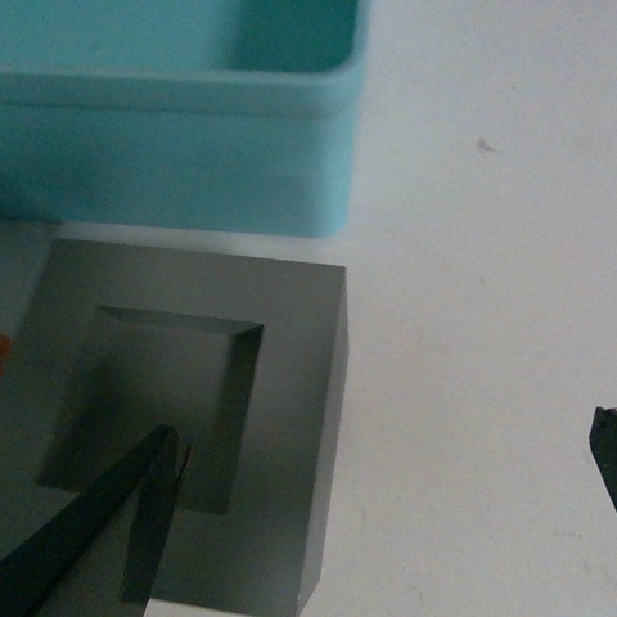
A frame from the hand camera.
To grasp the blue box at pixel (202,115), the jaws have to slide left.
Viewed through the wrist-mounted camera, the blue box is displaced vertically from the gripper's boresight by 45 millimeters up.
Depth-wise, along the approach, the blue box lies in front of the fingers by 86 millimeters.
